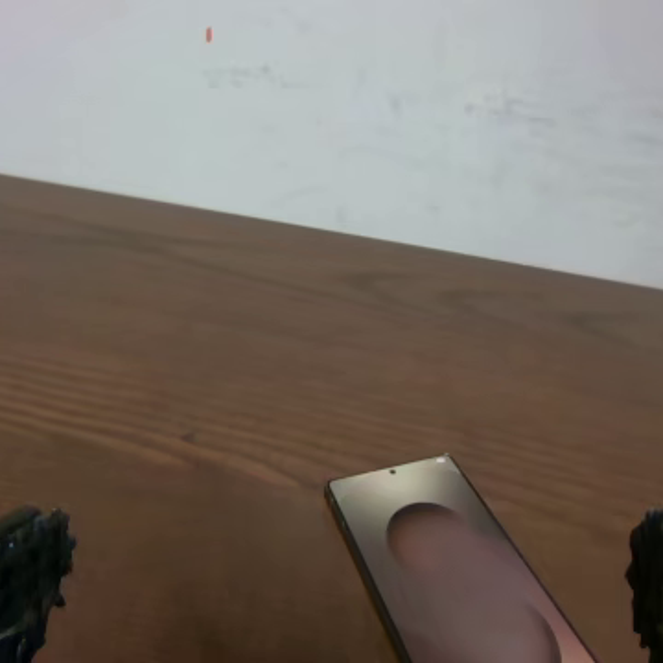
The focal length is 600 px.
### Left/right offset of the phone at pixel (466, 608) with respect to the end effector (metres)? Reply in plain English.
The lateral offset of the phone at pixel (466, 608) from the gripper fingertips is 0.051 m to the right.

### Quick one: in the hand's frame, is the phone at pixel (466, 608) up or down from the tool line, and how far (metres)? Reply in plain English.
To bring the jaws onto the phone at pixel (466, 608) vertically in the wrist view, the gripper should travel 0.152 m down.

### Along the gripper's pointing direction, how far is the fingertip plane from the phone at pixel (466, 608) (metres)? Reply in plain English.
The axial distance from the jaws to the phone at pixel (466, 608) is 0.111 m.

